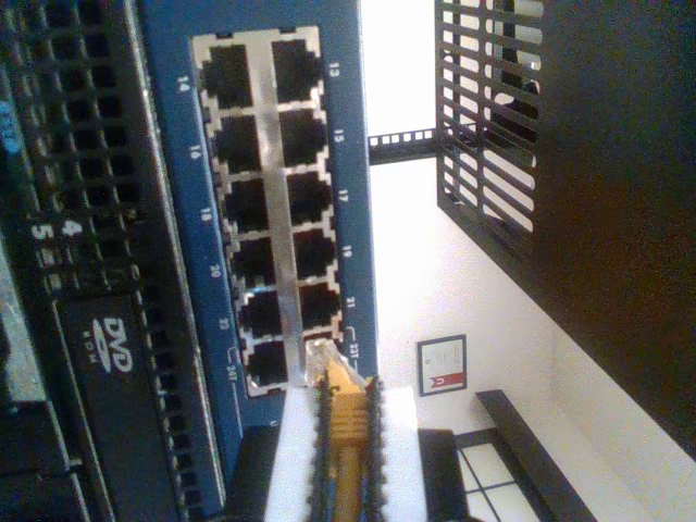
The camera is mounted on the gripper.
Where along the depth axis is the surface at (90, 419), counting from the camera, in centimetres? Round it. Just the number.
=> 14
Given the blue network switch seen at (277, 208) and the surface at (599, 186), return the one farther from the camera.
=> surface at (599, 186)
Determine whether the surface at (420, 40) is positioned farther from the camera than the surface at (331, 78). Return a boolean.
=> True
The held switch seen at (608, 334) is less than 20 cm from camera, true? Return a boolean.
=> Not visible.
